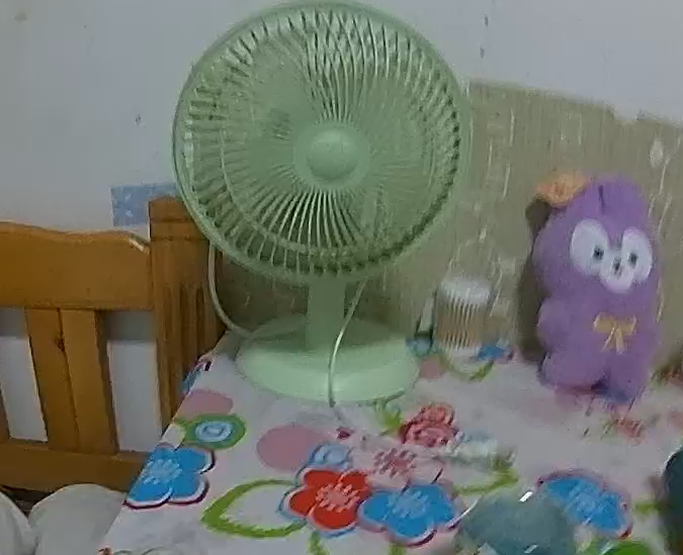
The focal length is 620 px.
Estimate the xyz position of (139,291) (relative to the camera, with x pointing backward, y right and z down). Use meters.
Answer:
(-0.643, -0.215, 0.011)

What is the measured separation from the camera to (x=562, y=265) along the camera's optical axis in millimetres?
593

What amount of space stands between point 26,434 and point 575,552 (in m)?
0.714

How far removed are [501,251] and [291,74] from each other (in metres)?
0.336

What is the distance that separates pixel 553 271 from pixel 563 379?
0.349ft

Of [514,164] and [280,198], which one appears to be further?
[514,164]

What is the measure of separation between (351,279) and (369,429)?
0.120 m

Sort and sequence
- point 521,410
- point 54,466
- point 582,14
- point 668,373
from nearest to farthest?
point 521,410
point 582,14
point 668,373
point 54,466

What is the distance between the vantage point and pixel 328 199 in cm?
43.8

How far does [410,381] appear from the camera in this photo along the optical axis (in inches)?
22.58

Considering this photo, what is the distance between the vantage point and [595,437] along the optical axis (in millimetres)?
504

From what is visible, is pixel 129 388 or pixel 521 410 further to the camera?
pixel 129 388

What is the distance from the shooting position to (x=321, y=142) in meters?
0.420

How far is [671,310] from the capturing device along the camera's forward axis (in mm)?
669

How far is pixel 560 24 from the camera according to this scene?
595 mm

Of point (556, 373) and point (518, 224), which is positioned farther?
point (518, 224)

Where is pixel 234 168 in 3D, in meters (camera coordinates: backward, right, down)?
(-0.439, -0.074, -0.080)

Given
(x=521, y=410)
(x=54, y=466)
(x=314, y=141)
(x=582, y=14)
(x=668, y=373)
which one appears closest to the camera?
(x=314, y=141)

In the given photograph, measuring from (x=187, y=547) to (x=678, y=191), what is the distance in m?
0.624

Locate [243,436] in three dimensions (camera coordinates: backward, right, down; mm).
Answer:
(-461, -75, 121)

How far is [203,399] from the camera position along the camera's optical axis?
0.512 metres

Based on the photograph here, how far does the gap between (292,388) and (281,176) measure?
0.195 metres

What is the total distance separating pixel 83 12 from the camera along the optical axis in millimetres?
598
